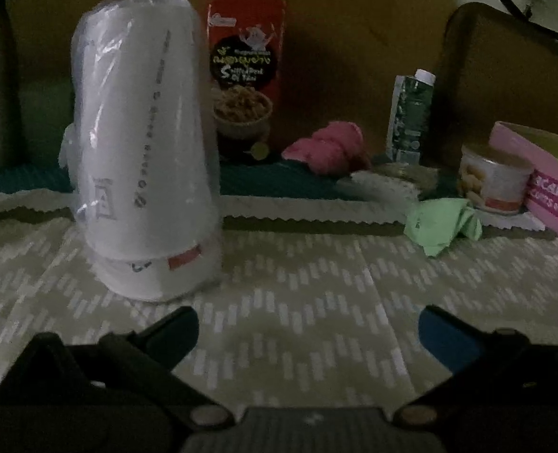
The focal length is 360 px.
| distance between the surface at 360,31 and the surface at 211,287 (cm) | 38.1 |
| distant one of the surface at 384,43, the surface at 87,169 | surface at 384,43 |
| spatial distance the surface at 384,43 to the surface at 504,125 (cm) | 18.9 |
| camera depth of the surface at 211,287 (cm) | 18.9 |
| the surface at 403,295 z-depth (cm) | 19.1 |
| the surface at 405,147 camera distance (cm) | 42.0 |
